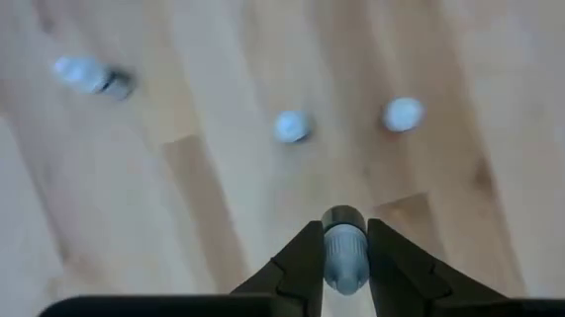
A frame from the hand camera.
Is the white cap at pixel (406, 112) more than 0.3 inches wide, edge to edge? Answer in JSON.
Answer: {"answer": true}
please estimate depth for the white cap at pixel (406, 112)
Give it in inches. Answer in JSON.
Answer: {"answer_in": 6.7}
